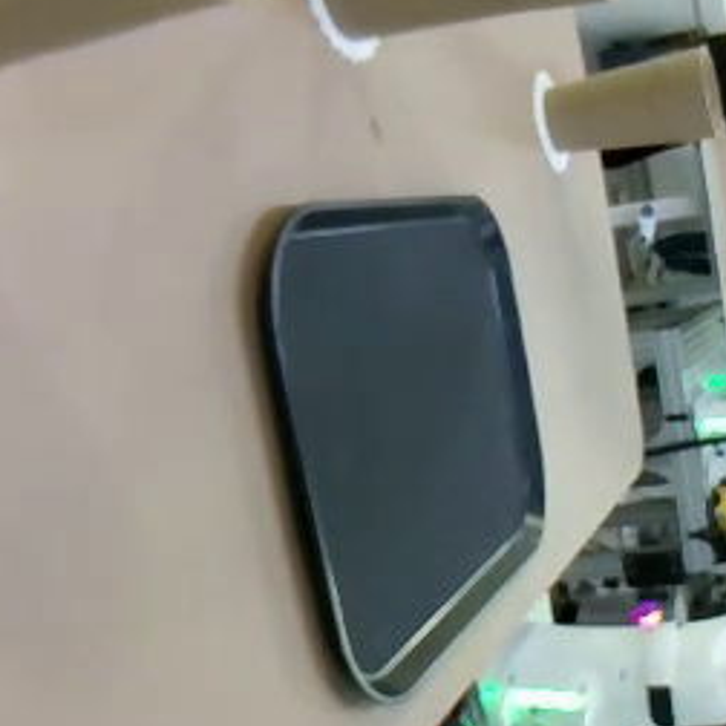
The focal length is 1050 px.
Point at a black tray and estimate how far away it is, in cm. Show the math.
Pixel: (401, 393)
Edges: (369, 205), (447, 645)
Size in the image = sqrt((447 - 369)**2 + (645 - 205)**2) = 447 px
True size ~ 26.0 cm
Distance = focal length * true size / size in the image = 1050 * 26.0 / 447 = 61.1 cm
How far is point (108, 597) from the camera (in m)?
0.36
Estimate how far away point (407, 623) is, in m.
0.59
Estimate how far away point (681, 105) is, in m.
0.89
